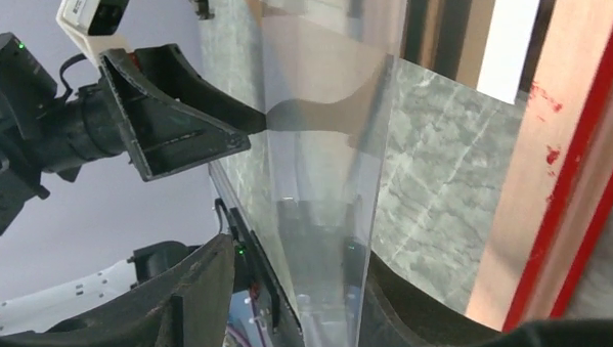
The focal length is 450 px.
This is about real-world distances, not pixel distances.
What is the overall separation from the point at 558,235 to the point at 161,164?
0.29m

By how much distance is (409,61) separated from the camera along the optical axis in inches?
7.34

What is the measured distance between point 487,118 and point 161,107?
251 mm

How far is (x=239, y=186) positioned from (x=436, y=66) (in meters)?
0.47

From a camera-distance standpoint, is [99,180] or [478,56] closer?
[478,56]

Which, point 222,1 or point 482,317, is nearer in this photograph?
point 482,317

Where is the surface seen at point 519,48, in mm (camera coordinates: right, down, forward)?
(64, -37, 134)

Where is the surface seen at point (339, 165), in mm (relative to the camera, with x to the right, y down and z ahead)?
(20, -5, 276)

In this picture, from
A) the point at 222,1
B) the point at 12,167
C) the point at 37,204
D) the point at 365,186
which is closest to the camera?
the point at 365,186

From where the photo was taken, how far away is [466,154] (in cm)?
17.1

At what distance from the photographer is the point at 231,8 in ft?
1.53

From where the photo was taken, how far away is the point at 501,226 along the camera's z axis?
13.2cm

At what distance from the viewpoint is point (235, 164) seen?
2.028 feet

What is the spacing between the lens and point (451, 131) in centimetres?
17.7

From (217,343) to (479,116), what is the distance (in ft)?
0.39

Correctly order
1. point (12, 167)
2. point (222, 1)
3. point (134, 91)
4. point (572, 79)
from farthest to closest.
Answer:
1. point (222, 1)
2. point (12, 167)
3. point (134, 91)
4. point (572, 79)

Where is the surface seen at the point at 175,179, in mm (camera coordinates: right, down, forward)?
(-246, 12, 834)

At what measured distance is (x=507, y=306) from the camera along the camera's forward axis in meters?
0.14

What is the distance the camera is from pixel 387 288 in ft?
0.31

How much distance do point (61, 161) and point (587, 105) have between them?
395 mm

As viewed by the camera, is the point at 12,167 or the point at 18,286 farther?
the point at 18,286

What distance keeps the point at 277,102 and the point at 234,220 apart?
0.31 metres

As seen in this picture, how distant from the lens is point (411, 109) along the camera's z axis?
0.20 m
